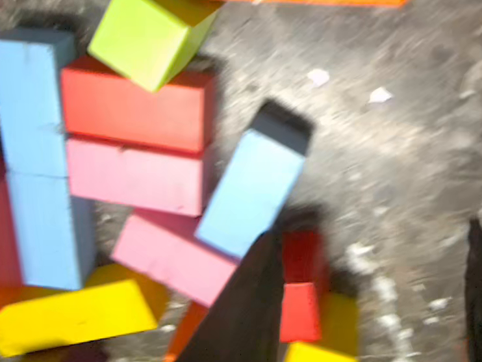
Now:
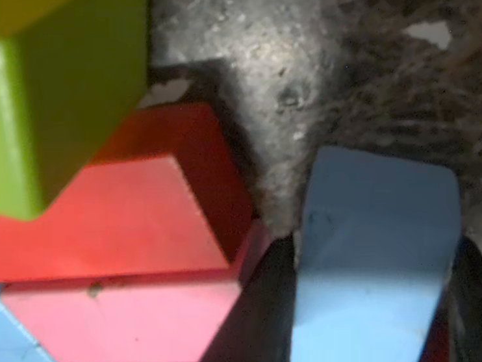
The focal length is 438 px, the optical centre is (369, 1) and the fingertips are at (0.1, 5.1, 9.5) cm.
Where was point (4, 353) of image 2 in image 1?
[42, 178]
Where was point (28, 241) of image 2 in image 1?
[104, 113]
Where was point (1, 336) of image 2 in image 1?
[48, 166]
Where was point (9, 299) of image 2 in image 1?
[70, 143]
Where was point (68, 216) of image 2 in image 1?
[136, 105]
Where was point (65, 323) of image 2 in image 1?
[93, 166]
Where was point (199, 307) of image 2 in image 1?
[174, 171]
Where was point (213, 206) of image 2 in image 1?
[204, 121]
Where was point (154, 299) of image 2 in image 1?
[154, 161]
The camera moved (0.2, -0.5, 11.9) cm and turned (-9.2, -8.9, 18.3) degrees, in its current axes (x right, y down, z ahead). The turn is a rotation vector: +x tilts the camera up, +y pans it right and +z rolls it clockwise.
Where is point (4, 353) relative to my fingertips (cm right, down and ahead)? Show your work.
Match in image 1: (42, 178)
Lens distortion: small
Corrected for the turn = (42, 178) rotated by (9.2, 8.9, -18.3) degrees = (202, 160)
Parallax in x = 202 − 4 = 198 px
Pixels from centre = 202 − 369 = -167 px
Depth = (focal length × move right − pixels from centre × move ahead) / parallax = (438 × 0.2 − (-167) × 11.9) / 198 = (87.6 − (-1987.3)) / 198 = 2074.9 / 198 = 10.5 cm
Right of the camera ≈ -8.8 cm
Down from the camera ≈ 7.9 cm
Offset = (right, down, depth) − fingertips = (-8.8, 7.9, 10.5) − (0.1, 5.1, 9.5) = (-8.9, 2.8, 1.0) cm
If I closed now, would that point be between the fingertips? no
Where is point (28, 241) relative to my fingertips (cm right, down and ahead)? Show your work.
Match in image 1: (104, 113)
Lens distortion: small
Corrected for the turn = (104, 113) rotated by (9.2, 8.9, -18.3) degrees = (228, 95)
Parallax in x = 228 − 28 = 200 px
Pixels from centre = 228 − 369 = -141 px
Depth = (focal length × move right − pixels from centre × move ahead) / parallax = (438 × 0.2 − (-141) × 11.9) / 200 = (87.6 − (-1677.9)) / 200 = 1765.5 / 200 = 8.8 cm
Right of the camera ≈ -6.9 cm
Down from the camera ≈ 4.5 cm
Offset = (right, down, depth) − fingertips = (-6.9, 4.5, 8.8) − (0.1, 5.1, 9.5) = (-7.0, -0.6, -0.7) cm
If I closed now, would that point be between the fingertips? no
